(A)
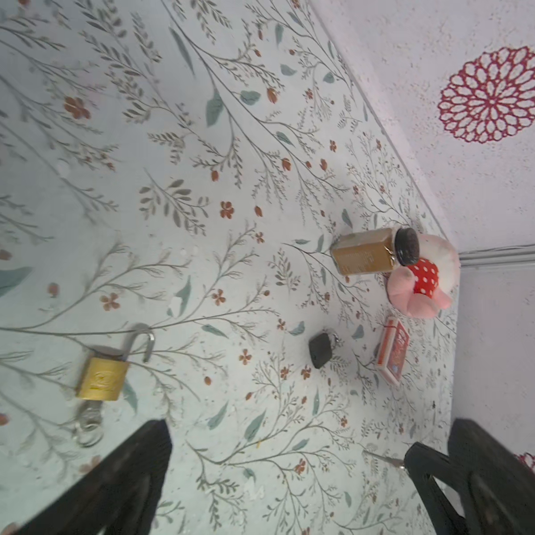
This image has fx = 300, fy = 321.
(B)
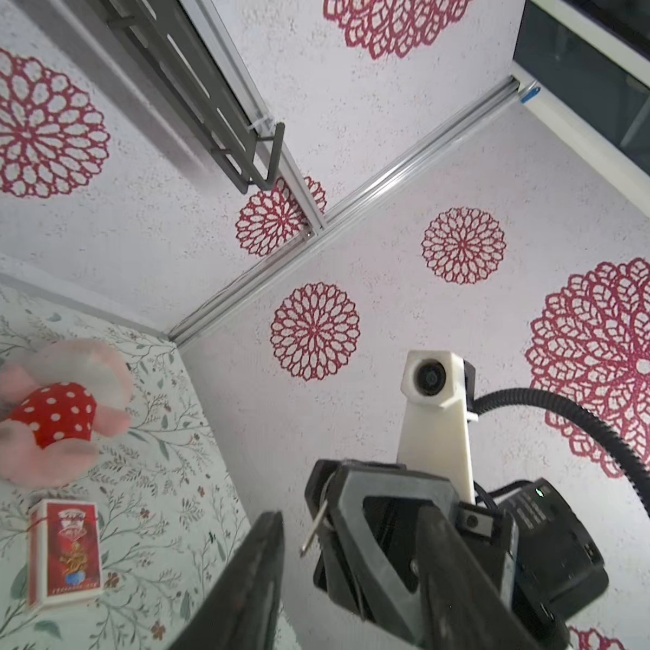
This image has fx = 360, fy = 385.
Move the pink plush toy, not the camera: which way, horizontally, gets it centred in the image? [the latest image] right
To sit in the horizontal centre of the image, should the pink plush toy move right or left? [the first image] left
